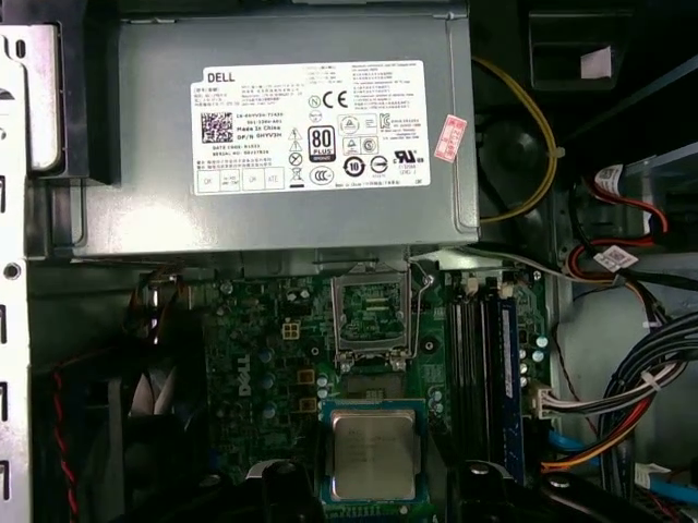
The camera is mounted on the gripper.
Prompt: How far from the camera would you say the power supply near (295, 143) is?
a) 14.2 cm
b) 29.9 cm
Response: a

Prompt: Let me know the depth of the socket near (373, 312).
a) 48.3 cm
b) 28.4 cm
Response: b

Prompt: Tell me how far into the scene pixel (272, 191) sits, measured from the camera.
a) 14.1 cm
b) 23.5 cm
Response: a

